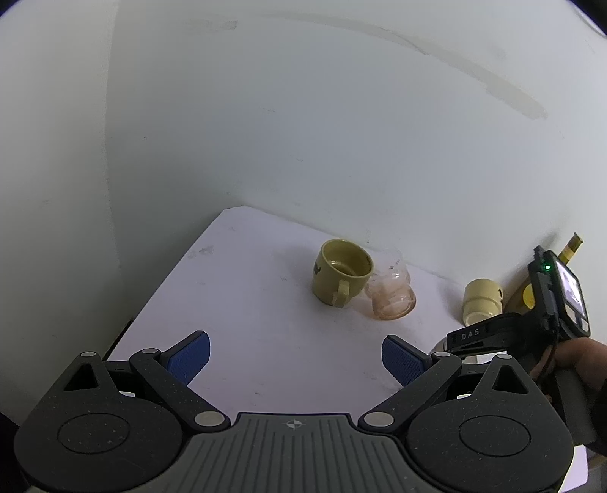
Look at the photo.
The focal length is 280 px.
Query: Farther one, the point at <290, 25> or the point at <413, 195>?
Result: the point at <413, 195>
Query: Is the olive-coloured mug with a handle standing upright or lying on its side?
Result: The mug is standing upright.
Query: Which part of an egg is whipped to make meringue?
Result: The egg white
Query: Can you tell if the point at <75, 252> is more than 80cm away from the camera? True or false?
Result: false
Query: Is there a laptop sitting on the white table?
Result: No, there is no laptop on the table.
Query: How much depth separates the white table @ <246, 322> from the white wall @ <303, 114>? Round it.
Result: approximately 6cm
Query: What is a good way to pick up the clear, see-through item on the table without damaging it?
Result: Grip it gently
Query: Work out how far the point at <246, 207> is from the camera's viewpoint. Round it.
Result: approximately 53cm
